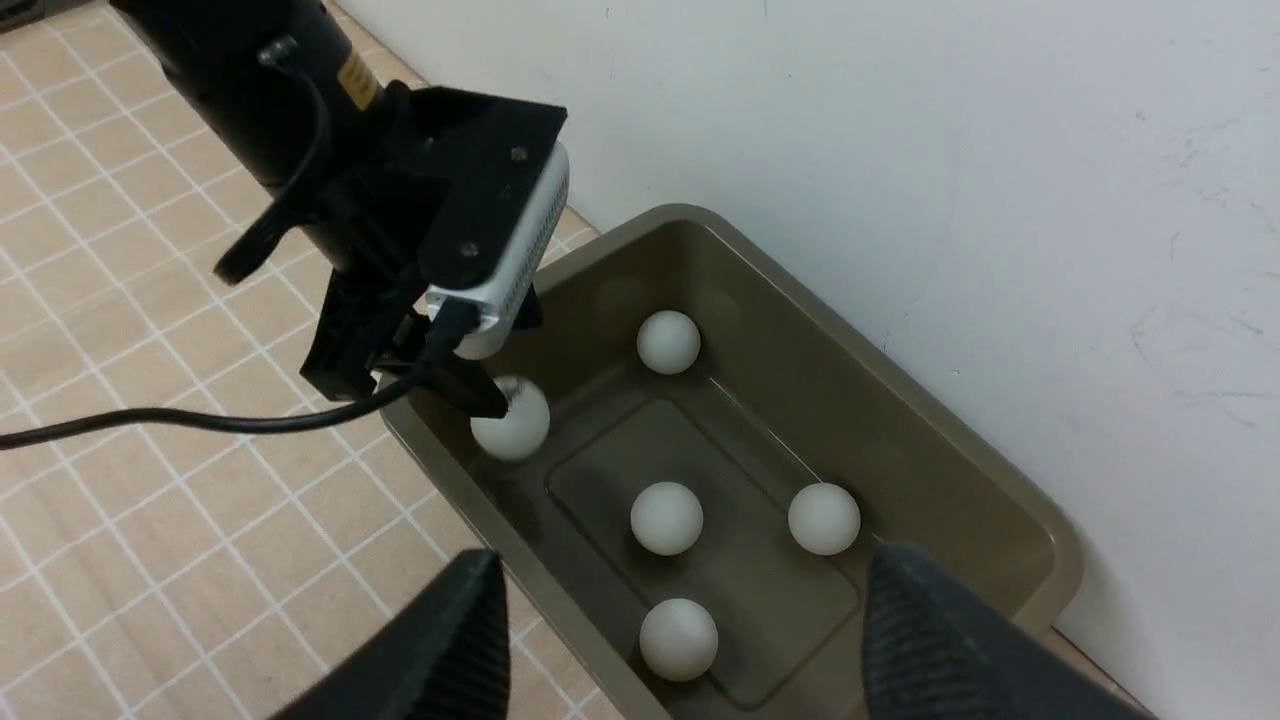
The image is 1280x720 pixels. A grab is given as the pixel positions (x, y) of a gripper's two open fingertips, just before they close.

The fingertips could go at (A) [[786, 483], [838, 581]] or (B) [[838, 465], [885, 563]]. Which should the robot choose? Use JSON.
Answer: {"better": "A", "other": "slips"}

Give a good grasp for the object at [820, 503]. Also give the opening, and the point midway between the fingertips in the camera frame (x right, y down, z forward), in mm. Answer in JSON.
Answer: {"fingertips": [[781, 470], [857, 591]], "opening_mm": 82, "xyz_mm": [92, 88, 523]}

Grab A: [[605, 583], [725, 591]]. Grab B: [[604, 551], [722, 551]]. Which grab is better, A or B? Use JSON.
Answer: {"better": "B", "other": "misses"}

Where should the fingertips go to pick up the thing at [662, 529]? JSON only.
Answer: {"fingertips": [[612, 515], [713, 548]]}

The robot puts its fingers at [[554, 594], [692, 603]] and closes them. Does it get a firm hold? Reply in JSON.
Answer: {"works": false, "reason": "slips"}

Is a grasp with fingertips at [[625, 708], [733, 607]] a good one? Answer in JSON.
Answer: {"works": true}

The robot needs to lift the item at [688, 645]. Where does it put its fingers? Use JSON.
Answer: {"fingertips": [[619, 645], [729, 651]]}

